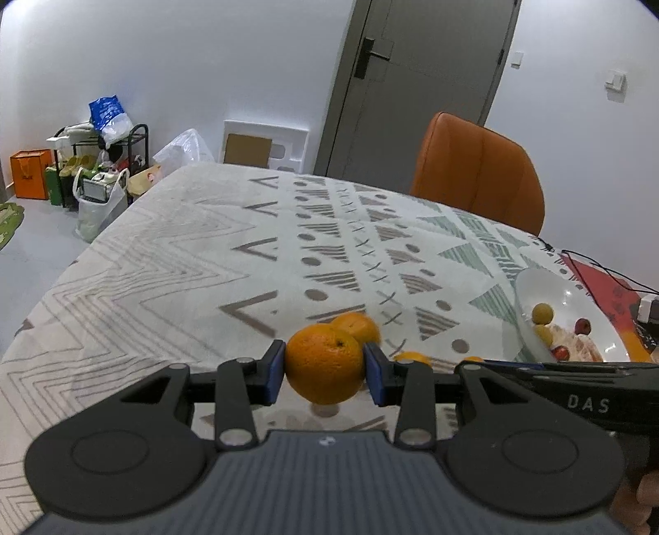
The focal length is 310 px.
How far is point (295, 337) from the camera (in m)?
0.144
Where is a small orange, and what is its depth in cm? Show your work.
Location: (355, 324)
Edge pixels: (341, 314), (379, 341)
Size in the image = sqrt((379 - 341)^2 + (341 - 314)^2) = 47 px
Real size ≈ 3.2 cm
Distance = focal length * real size / size in the image = 310 * 3.2 / 47 = 21.1 cm
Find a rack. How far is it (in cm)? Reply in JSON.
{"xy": [136, 136], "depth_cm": 133.8}
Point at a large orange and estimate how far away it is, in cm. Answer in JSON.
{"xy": [323, 361], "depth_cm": 13.2}
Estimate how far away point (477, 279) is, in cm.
33.0
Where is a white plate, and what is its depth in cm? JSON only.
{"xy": [534, 284], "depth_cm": 30.8}
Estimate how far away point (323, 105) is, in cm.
141.2
